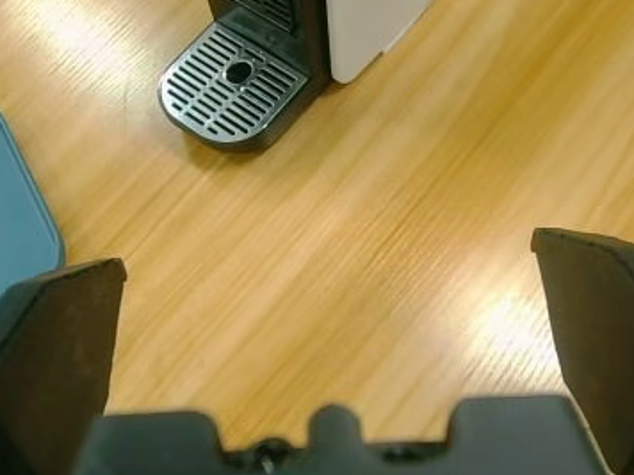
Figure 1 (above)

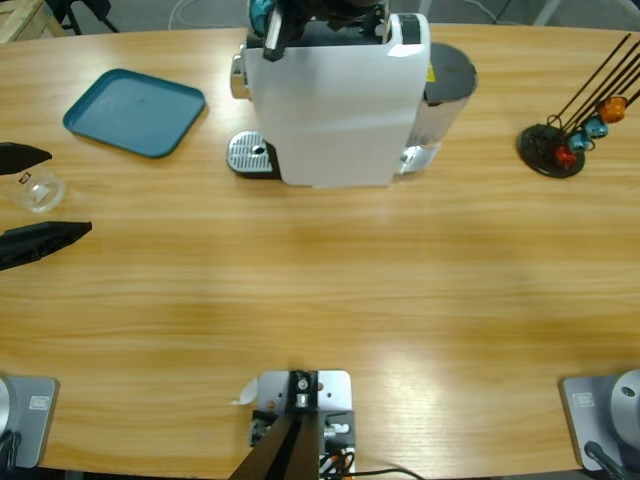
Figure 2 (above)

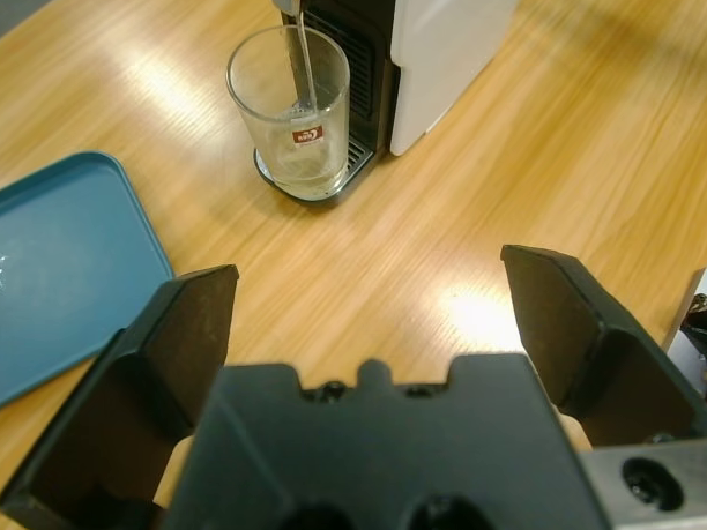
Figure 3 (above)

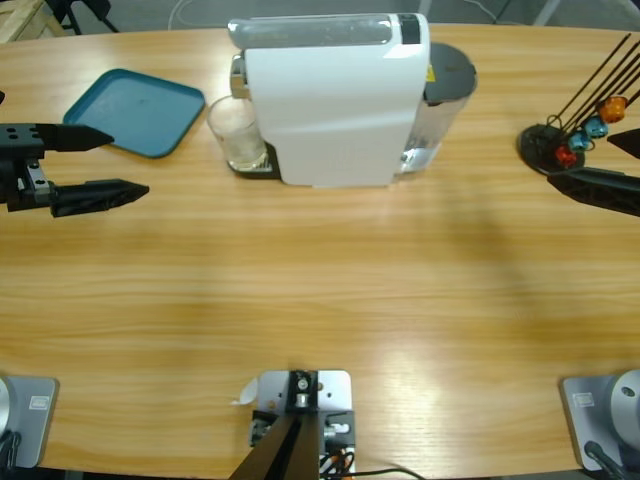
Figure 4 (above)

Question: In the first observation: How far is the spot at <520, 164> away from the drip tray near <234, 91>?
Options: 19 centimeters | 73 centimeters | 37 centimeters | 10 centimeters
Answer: 19 centimeters

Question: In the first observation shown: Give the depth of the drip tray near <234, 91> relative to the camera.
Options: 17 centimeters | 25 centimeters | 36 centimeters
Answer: 36 centimeters

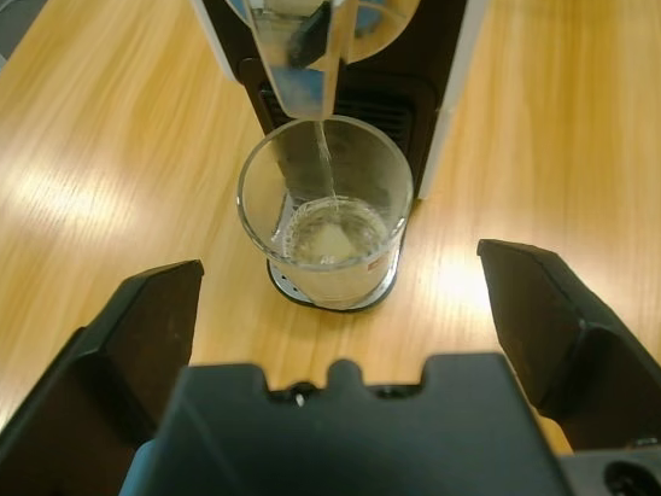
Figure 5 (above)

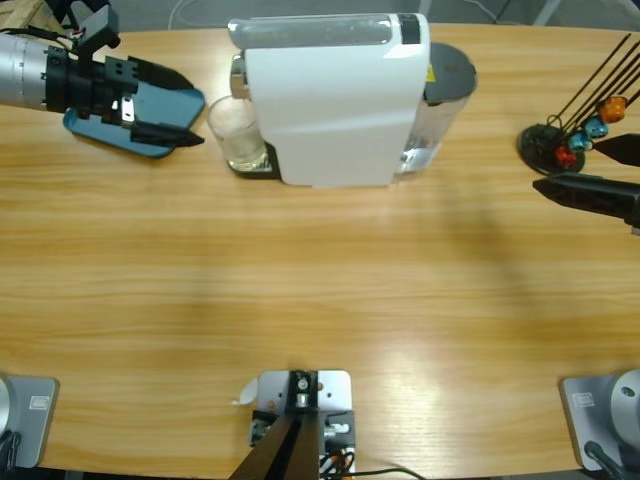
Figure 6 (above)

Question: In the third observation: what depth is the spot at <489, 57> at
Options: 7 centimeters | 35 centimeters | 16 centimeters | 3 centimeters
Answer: 35 centimeters

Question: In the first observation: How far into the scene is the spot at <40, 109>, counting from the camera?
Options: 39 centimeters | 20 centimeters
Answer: 39 centimeters

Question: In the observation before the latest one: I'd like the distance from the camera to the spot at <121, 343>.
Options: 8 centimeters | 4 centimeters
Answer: 8 centimeters

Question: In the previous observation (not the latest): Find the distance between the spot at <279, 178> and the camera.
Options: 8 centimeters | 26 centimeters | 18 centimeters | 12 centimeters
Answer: 18 centimeters

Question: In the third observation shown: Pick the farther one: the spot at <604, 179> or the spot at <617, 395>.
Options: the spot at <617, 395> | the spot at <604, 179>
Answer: the spot at <604, 179>

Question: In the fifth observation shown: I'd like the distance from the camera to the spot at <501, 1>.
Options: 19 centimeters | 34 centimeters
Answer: 34 centimeters

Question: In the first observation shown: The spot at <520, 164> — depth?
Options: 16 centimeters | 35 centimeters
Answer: 35 centimeters

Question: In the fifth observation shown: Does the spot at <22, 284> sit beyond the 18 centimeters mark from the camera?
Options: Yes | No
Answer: Yes

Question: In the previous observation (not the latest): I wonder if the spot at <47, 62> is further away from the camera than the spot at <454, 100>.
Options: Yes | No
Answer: Yes

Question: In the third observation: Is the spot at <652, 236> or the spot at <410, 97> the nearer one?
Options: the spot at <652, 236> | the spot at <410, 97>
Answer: the spot at <410, 97>

